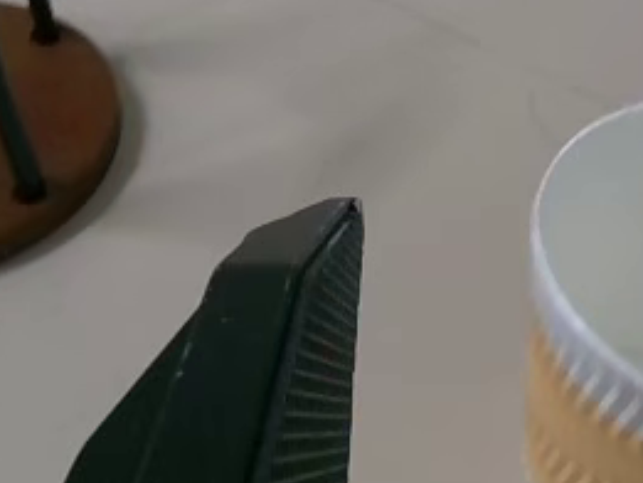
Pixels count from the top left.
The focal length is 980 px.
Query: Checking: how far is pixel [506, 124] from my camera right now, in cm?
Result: 29.9 centimetres
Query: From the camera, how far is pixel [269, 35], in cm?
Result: 32.3 centimetres
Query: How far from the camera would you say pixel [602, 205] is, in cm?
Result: 18.3 centimetres
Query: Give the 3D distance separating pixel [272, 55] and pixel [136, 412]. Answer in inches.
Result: 10.1 inches
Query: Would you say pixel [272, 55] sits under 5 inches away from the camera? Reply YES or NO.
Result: NO
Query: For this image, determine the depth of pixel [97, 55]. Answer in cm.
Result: 30.8 centimetres
